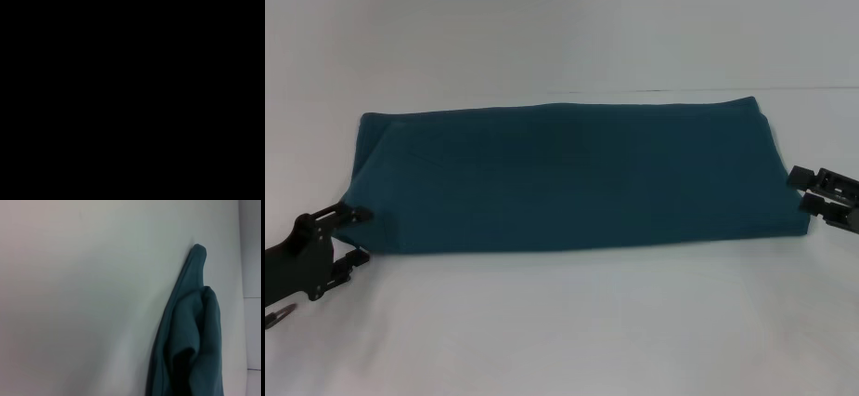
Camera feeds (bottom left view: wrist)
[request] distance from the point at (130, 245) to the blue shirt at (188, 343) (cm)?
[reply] I'd say 9.2 centimeters.
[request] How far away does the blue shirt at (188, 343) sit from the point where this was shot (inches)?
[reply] That's 8.4 inches.
